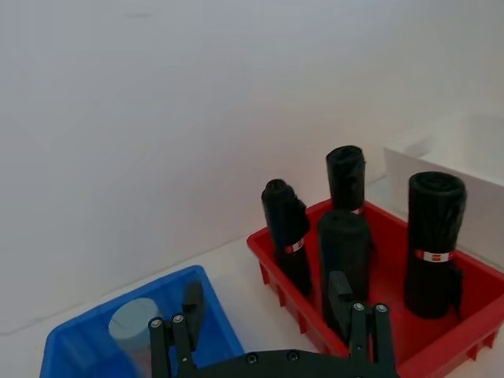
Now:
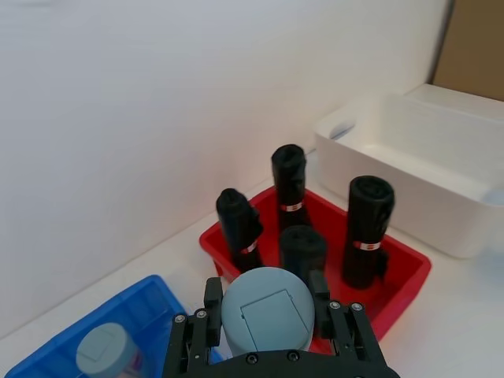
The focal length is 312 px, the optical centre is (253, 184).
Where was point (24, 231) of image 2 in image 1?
[96, 208]
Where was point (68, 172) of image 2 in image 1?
[138, 160]
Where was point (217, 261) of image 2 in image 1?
[261, 260]
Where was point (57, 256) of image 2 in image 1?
[119, 239]
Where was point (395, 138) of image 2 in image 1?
[486, 163]
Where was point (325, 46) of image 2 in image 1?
[400, 64]
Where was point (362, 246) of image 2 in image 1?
[426, 255]
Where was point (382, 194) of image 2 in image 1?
[449, 187]
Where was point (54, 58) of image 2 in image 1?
[139, 58]
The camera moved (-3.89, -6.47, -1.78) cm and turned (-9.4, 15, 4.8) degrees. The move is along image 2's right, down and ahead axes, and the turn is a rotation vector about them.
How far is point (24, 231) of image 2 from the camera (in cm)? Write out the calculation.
Match in image 1: (96, 208)
Lens distortion: small
Without the rotation = (96, 208) rotated by (9.4, -15, -4.8) degrees = (-23, 176)
Parallax in y = 176 - 231 = -55 px
Pixels from centre = 176 - 184 = -8 px
Depth = (focal length * move down - pixels from centre * move ahead) / parallax = (312 * (-6.47) - (-8) * (-1.78)) / (-55) = (-2018.64 - 14.24) / (-55) = -2032.88 / (-55) = 37.0 cm
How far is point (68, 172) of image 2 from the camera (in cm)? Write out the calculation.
Match in image 1: (138, 160)
Lens distortion: small
Without the rotation = (138, 160) rotated by (9.4, -15, -4.8) degrees = (23, 115)
Parallax in y = 115 - 172 = -57 px
Pixels from centre = 115 - 184 = -69 px
Depth = (focal length * move down - pixels from centre * move ahead) / parallax = (312 * (-6.47) - (-69) * (-1.78)) / (-57) = (-2018.64 - 122.82) / (-57) = -2141.46 / (-57) = 37.6 cm
